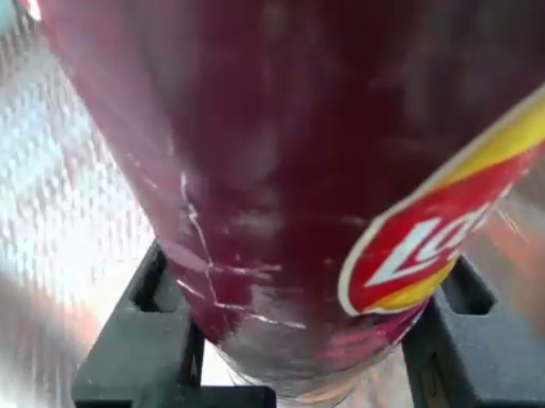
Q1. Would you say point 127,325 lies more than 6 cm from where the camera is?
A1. Yes.

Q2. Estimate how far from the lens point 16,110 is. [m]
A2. It's 0.368 m away.

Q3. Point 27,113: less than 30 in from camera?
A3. Yes.

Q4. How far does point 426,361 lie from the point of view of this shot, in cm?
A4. It's 8.6 cm away.

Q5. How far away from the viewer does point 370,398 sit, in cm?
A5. I'd say 29.0 cm.

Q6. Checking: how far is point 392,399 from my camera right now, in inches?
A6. Roughly 11.4 in from the viewpoint.

